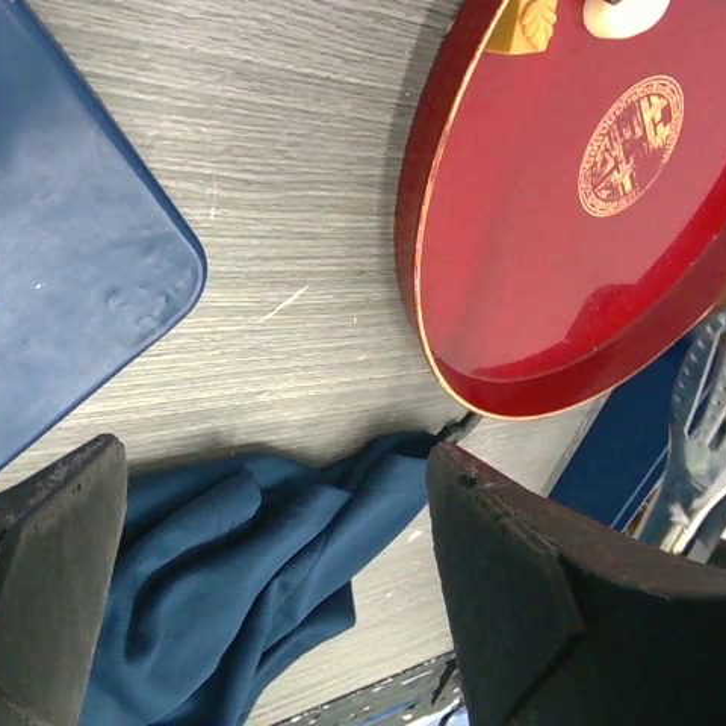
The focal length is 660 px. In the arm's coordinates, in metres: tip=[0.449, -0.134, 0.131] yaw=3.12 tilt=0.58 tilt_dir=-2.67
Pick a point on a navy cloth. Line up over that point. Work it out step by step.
Navy cloth: at (254, 530)
Going straight down, the gripper lands at: (126, 271)
Error right in the picture ≈ 0.038 m
Error up in the picture ≈ -0.135 m
Picture right, in the arm's axes = (cos(yaw), sin(yaw)) = (cos(3.12), sin(3.12)) = (-1.000, 0.022)
Picture up, in the arm's axes = (-sin(yaw), cos(yaw)) = (-0.022, -1.000)
Move = error right · picture right + error up · picture up = 0.038 · (-1.000, 0.022) + (-0.135) · (-0.022, -1.000) = (-0.035, 0.136) m
Target = tip + move = (0.449, -0.134) + (-0.035, 0.136) = (0.414, 0.002) m
Length of the move = √((-0.035)² + 0.136²) = 0.140 m
Lined up already (within 0.02 m)? 0.140 ≥ 0.02, so no
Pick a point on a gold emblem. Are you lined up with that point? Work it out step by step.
Gold emblem: at (639, 129)
Going straight down, the gripper lands at: (126, 271)
Error right in the picture ≈ 0.262 m
Error up in the picture ≈ 0.015 m
Picture right, in the arm's axes = (cos(yaw), sin(yaw)) = (cos(3.12), sin(3.12)) = (-1.000, 0.022)
Picture up, in the arm's axes = (-sin(yaw), cos(yaw)) = (-0.022, -1.000)
Move = error right · picture right + error up · picture up = 0.262 · (-1.000, 0.022) + 0.015 · (-0.022, -1.000) = (-0.262, -0.009) m
Target = tip + move = (0.449, -0.134) + (-0.262, -0.009) = (0.187, -0.143) m
Length of the move = √((-0.262)² + (-0.009)²) = 0.262 m
Lined up (within 0.02 m)? 0.262 ≥ 0.02, so no
